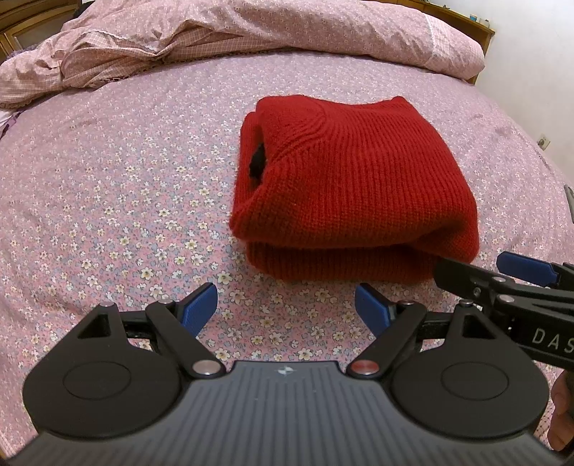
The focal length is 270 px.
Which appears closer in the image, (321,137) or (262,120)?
(321,137)

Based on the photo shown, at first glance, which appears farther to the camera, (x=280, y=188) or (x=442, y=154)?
(x=442, y=154)

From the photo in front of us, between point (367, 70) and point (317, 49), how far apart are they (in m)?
0.16

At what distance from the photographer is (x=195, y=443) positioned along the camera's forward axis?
0.04 m

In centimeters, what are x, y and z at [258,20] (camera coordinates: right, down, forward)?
(-7.1, -51.0, 52.6)

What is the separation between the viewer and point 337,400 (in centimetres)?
4.8

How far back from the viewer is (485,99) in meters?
0.61

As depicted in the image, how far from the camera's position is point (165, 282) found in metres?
0.21

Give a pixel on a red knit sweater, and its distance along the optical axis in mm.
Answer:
[355, 186], 175 mm

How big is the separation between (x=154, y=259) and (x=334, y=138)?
0.18 m

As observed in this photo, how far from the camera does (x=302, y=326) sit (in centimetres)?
19.9

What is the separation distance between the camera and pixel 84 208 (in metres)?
0.25

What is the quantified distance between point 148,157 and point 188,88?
0.24m

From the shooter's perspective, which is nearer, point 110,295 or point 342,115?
point 110,295

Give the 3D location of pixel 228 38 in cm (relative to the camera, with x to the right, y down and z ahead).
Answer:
(-14.4, -46.4, 53.7)

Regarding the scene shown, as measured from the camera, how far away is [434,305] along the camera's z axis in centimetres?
21.4

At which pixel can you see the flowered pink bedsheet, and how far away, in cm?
[118, 201], 25.7 cm

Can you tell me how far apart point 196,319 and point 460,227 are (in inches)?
7.48

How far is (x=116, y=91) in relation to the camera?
1.502 feet
